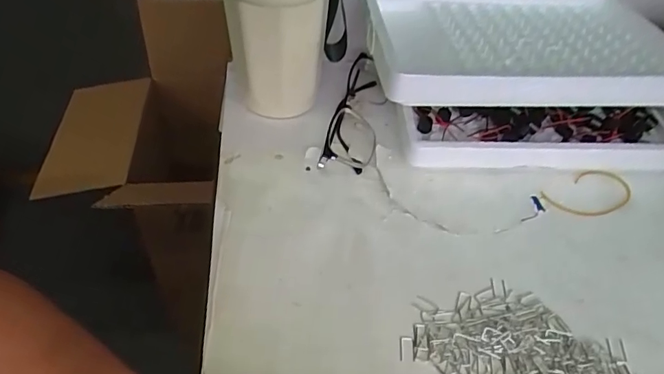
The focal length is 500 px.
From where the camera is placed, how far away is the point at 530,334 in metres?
0.30

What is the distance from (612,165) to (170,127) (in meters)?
0.87

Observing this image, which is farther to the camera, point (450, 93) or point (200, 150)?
point (200, 150)

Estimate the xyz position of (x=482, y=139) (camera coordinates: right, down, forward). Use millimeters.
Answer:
(118, -37, 393)

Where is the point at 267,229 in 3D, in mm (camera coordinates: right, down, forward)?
(-46, 30, 358)

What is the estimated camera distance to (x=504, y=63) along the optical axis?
1.235ft

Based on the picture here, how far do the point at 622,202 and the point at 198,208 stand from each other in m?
0.63

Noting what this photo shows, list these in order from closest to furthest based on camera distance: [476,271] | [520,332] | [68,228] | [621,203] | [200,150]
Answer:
1. [520,332]
2. [476,271]
3. [621,203]
4. [68,228]
5. [200,150]

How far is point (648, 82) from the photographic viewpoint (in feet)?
1.17

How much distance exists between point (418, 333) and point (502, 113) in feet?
0.66

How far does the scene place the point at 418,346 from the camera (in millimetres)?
299

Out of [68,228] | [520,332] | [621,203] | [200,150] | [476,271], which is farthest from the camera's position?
[200,150]

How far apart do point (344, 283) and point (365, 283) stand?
1.4 cm

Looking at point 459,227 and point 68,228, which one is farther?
point 68,228

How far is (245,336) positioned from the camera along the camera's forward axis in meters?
0.30

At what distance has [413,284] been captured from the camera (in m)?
0.33

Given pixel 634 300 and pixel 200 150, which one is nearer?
pixel 634 300

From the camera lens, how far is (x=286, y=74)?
0.52m

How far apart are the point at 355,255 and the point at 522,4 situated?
305 millimetres

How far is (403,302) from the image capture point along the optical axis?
31.6 cm

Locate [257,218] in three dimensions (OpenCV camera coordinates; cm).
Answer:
(-5.4, 2.3, 36.3)

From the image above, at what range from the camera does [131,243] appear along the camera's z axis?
3.090ft

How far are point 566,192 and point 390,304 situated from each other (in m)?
0.18
